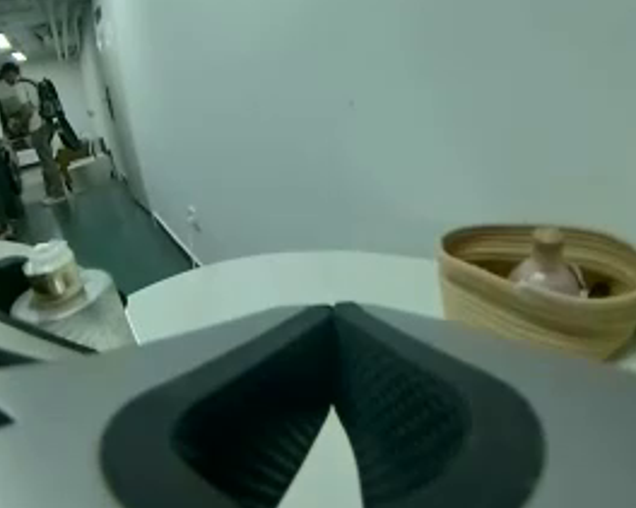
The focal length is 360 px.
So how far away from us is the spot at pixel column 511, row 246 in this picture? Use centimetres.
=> 40.9
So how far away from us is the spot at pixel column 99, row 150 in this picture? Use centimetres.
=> 383.0
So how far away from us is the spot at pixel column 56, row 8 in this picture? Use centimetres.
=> 271.6
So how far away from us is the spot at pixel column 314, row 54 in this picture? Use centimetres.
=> 59.1
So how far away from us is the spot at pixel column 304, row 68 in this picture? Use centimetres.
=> 62.9
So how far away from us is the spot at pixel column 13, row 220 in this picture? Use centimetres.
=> 294.6
